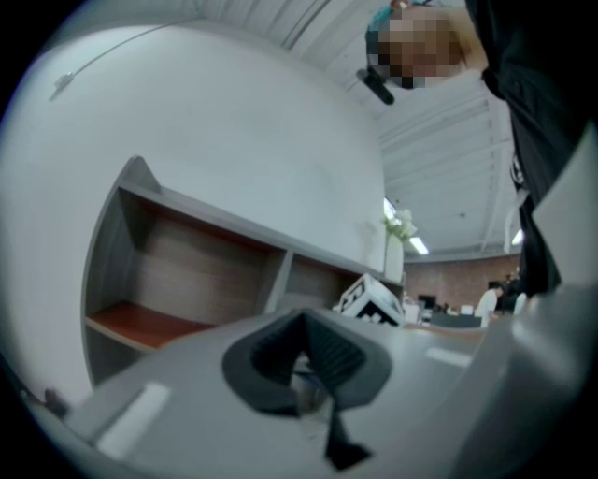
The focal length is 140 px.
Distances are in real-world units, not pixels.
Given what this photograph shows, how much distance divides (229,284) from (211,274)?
4.6 centimetres

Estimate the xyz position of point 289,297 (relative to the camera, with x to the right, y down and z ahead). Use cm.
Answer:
(-3.0, 16.2, 37.7)

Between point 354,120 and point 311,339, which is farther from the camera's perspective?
point 354,120

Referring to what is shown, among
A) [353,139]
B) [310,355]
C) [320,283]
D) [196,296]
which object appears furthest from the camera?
[353,139]

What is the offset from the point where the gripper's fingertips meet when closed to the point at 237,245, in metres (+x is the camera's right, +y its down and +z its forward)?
(-0.153, -0.039, 0.202)

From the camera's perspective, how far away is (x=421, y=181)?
1689 mm

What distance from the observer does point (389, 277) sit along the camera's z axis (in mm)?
513

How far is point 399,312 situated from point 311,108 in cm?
84.3

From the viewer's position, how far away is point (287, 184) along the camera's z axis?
42.0 centimetres

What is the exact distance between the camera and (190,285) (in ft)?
0.814

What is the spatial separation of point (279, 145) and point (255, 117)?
13.9 cm

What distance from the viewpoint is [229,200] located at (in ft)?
1.058

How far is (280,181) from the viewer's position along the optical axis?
0.409 metres

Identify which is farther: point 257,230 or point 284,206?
point 284,206

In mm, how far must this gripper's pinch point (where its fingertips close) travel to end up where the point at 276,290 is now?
136

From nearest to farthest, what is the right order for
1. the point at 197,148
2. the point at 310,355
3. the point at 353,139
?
the point at 310,355 → the point at 197,148 → the point at 353,139

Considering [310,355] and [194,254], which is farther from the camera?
[194,254]

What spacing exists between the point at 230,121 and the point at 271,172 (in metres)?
0.221

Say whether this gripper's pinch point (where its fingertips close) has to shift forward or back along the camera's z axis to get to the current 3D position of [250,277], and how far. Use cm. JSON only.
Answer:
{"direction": "forward", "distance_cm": 21.2}

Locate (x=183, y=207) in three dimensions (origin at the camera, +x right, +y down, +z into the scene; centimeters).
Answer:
(-16.4, -4.6, 16.3)

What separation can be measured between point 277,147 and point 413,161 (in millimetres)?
2030

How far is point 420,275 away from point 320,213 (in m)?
5.700

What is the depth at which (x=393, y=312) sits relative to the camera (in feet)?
0.432

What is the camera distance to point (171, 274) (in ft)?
0.754

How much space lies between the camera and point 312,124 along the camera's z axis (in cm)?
52.9

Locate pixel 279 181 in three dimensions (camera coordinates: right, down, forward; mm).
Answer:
(-61, -178, 407)

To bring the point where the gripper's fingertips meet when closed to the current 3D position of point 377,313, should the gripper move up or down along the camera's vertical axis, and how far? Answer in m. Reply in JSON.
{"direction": "down", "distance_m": 0.030}
